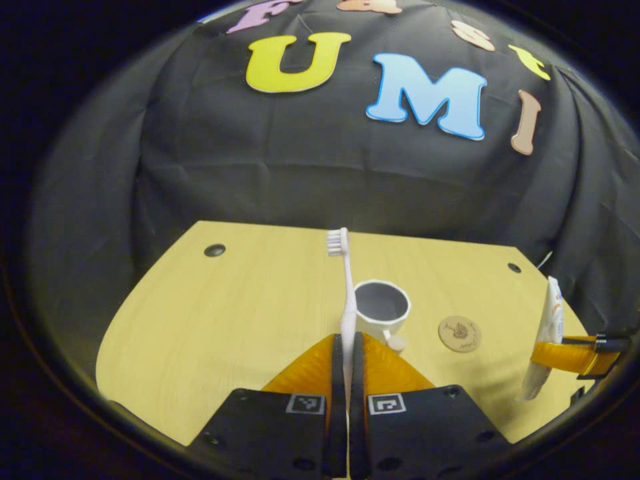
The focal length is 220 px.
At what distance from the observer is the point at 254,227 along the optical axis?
29.14 inches

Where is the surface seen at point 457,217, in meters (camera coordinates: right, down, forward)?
(0.507, -0.101, 0.668)

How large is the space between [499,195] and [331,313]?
0.771m

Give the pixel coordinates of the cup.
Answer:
(383,308)

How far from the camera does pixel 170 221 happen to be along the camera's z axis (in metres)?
0.878

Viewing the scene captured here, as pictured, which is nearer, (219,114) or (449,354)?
(449,354)

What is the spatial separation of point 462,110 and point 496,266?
632mm

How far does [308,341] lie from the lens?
13.72 inches

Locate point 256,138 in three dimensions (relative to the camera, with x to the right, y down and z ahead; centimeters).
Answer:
(-22.6, -39.2, 63.2)

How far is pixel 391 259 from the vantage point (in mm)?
593

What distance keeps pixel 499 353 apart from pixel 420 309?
0.233 m

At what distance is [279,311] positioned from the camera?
0.414 meters

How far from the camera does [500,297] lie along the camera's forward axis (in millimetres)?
421

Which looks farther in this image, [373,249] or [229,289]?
[373,249]

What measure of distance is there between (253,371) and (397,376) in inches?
11.90

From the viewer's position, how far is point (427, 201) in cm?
66.2

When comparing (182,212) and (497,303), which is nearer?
(497,303)

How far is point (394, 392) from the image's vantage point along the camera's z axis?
66 millimetres

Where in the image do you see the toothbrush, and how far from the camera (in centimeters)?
(349,322), 14.1 centimeters
